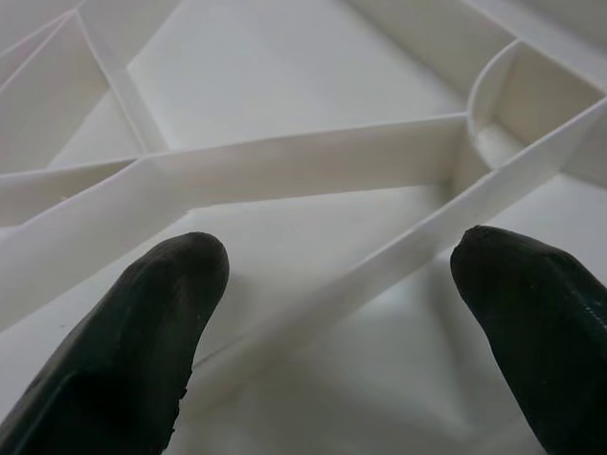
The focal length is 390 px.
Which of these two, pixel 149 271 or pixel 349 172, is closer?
pixel 149 271

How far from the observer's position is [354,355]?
0.346ft

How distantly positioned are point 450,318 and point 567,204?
5.0 cm

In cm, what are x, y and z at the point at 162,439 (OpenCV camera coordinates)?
(-2.5, 3.8, 6.8)

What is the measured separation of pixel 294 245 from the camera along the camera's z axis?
122mm

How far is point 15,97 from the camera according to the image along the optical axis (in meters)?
0.15

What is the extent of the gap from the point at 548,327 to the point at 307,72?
0.13 meters

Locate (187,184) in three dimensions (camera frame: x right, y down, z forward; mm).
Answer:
(-38, -14, 126)

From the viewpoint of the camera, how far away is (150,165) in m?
0.12

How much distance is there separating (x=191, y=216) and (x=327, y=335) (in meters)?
0.07

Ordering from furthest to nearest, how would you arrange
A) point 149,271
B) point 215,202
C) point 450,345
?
1. point 215,202
2. point 450,345
3. point 149,271

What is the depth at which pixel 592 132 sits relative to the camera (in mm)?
101

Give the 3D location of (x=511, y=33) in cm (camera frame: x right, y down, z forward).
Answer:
(5.7, -5.3, 10.5)

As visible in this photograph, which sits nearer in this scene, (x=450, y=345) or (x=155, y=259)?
(x=155, y=259)

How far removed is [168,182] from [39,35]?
0.11 m

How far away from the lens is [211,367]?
9.6 centimetres

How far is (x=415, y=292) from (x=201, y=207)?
0.08m

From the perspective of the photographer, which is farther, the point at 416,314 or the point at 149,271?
the point at 416,314

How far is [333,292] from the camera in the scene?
0.10 metres

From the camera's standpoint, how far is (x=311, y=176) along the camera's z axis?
12.2 centimetres

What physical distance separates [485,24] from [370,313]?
90 millimetres

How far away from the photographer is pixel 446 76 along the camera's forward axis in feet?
0.44

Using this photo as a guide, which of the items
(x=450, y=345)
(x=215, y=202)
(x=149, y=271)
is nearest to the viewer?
(x=149, y=271)
